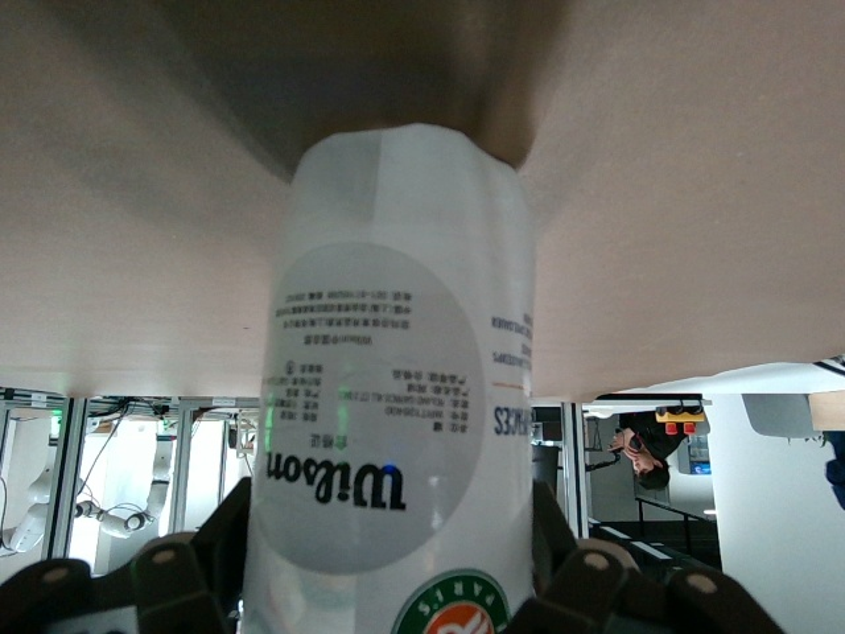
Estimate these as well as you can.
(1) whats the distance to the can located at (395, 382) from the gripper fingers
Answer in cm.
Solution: about 7.3 centimetres
